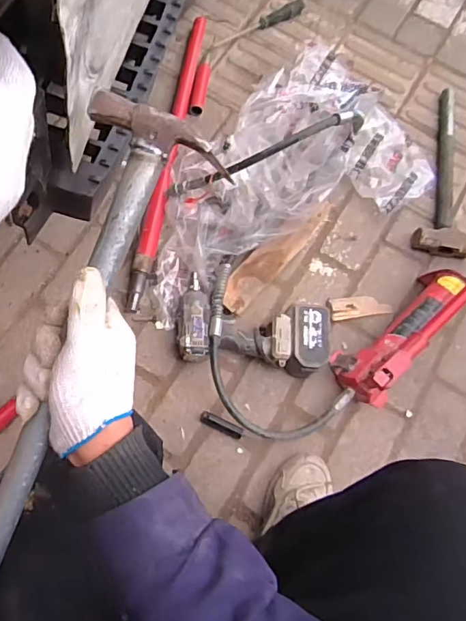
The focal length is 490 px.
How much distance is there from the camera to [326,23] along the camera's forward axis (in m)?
1.247

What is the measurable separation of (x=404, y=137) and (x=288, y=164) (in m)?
0.301

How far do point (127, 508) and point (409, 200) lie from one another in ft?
3.086

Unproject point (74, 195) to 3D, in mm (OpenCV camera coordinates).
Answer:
(-157, -112, 459)

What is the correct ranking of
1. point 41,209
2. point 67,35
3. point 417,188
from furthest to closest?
point 417,188 → point 41,209 → point 67,35

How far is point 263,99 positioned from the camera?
3.290 feet

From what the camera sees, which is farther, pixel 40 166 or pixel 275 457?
pixel 275 457

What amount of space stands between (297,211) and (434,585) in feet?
2.191

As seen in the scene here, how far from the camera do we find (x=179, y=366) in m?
0.887

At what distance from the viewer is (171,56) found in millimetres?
1120

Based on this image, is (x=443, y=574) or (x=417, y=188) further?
(x=417, y=188)

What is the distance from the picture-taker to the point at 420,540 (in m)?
0.381

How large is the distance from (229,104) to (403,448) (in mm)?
770

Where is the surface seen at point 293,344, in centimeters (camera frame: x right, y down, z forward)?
(9.3, 6.1, 88.0)

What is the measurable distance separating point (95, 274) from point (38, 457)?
16.2cm

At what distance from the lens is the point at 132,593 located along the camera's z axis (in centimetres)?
35.9

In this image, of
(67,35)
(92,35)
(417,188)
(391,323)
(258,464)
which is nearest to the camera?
(67,35)

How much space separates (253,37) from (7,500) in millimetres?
1157

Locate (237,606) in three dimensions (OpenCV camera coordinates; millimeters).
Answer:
(0, 215, 354)

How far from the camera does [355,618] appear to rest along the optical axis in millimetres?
381

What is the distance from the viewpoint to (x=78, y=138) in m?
0.407

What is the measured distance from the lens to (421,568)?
0.373 meters

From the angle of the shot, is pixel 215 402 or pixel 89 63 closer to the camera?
pixel 89 63
